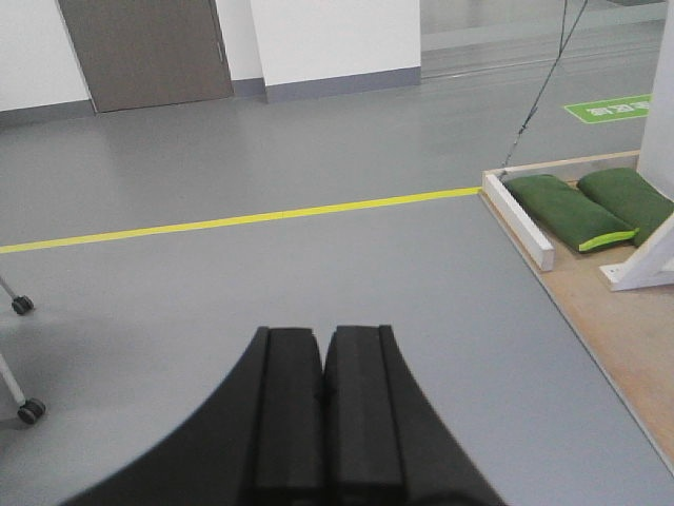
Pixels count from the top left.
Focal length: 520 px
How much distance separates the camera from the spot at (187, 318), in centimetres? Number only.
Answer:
154.4
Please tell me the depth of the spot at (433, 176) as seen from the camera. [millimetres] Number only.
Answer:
2135
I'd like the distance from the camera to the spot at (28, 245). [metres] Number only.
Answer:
2.067
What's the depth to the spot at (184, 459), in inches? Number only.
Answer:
3.5
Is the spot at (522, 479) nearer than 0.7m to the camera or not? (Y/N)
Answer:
N.
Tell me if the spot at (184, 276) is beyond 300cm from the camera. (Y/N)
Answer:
N.
